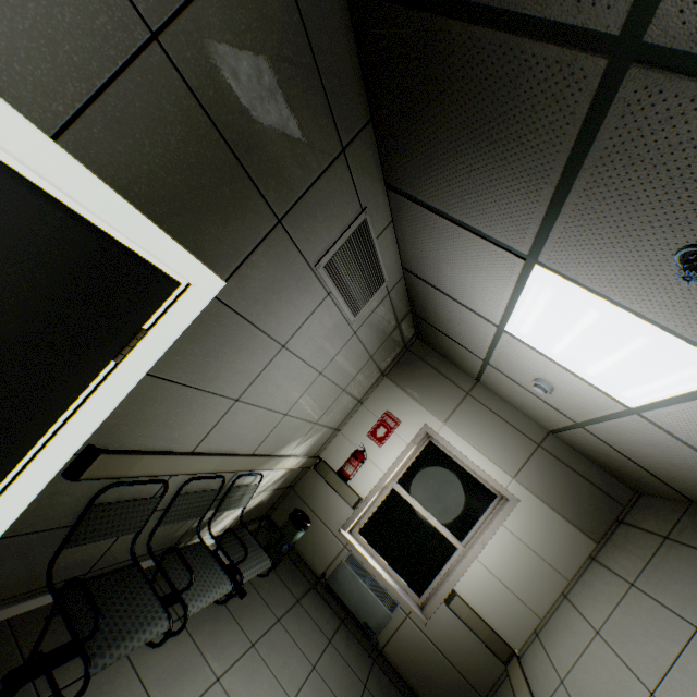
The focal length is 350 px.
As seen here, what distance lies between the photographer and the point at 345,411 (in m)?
4.49

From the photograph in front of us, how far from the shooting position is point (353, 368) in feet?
12.3

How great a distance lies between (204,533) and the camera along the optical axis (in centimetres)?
337

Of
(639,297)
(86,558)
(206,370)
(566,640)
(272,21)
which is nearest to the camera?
(272,21)

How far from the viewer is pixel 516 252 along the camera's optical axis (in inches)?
72.5

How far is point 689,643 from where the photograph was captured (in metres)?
2.13

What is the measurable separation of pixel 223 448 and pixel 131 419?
3.25ft

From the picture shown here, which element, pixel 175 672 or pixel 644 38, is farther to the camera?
pixel 175 672

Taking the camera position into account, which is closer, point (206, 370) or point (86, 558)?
point (206, 370)

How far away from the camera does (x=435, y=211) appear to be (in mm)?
2057

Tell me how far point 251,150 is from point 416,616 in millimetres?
4671

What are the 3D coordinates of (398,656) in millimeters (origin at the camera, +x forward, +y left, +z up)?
(3904, -555, -3447)

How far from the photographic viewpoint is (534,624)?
12.1 ft

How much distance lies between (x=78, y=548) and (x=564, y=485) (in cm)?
453

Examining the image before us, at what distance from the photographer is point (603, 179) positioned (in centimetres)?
118

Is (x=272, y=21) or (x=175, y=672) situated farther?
(x=175, y=672)

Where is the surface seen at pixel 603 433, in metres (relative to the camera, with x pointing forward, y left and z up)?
(3.03, -2.22, -0.74)

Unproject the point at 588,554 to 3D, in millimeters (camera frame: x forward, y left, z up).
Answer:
(3754, -2587, -2223)

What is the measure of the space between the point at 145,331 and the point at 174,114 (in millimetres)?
835

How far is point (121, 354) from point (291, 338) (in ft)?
3.70

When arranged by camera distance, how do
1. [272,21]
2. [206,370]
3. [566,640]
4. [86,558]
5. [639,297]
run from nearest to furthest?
1. [272,21]
2. [639,297]
3. [206,370]
4. [86,558]
5. [566,640]

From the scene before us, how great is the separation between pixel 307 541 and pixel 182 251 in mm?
4237

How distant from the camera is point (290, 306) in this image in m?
2.21
